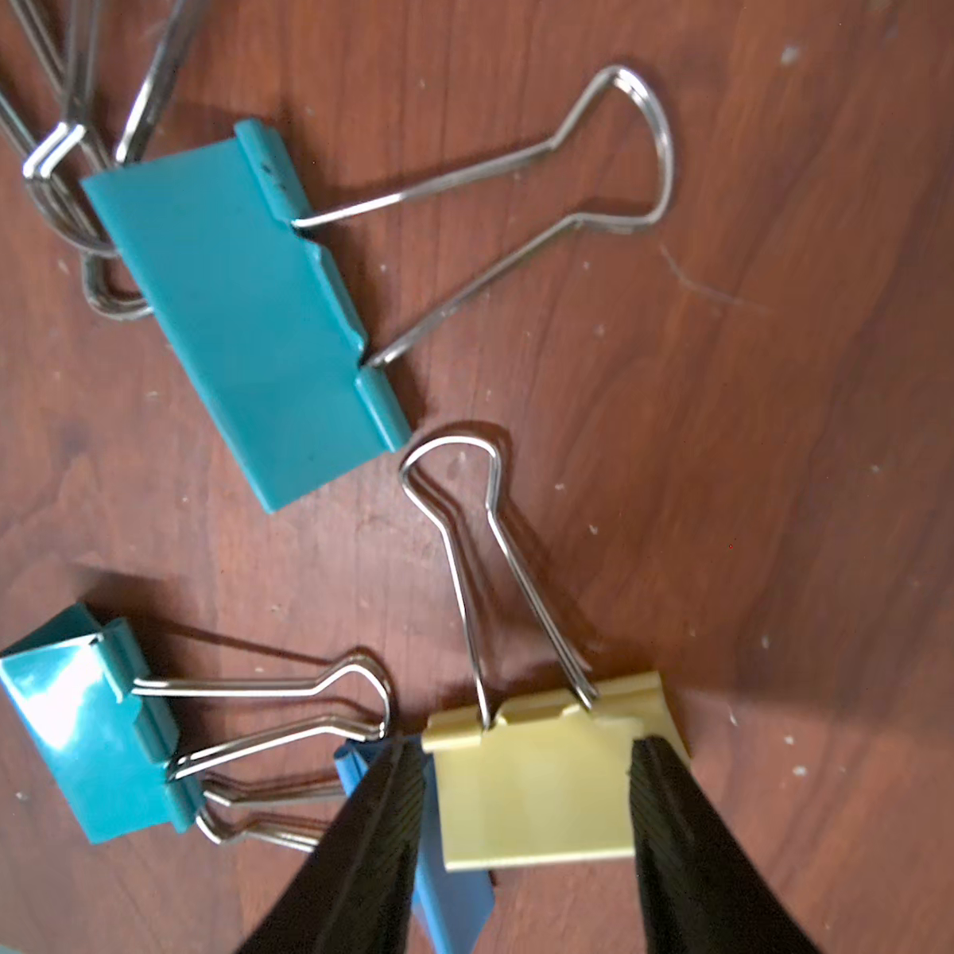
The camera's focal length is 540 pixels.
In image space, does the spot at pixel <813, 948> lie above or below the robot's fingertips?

In the 2D image, the spot at pixel <813, 948> is below the robot's fingertips.

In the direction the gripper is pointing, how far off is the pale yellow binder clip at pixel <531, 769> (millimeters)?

7 millimeters more.

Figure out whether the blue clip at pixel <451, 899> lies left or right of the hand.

Left, as far as I can tell.

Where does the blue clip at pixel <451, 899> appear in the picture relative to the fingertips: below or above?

The blue clip at pixel <451, 899> appears below the fingertips in the picture.

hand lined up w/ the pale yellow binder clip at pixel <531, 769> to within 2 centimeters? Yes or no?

Yes.

